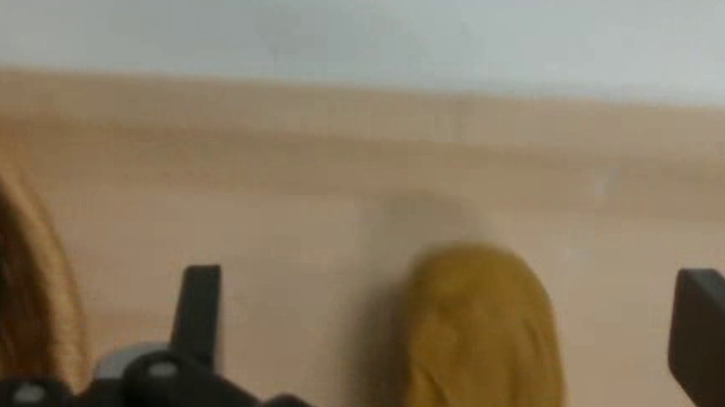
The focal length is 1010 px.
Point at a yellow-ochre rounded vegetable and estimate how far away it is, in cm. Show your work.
Location: (483, 349)
Endpoints: (406, 351), (558, 351)
Size in pixels = 558 - 406 = 152 px
Actual size ~ 4.4 cm
Depth = focal length * actual size / size in pixels = 1010 * 4.4 / 152 = 29.2 cm
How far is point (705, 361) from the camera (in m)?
0.16
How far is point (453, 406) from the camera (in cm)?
29.2
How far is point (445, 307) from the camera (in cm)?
30.6
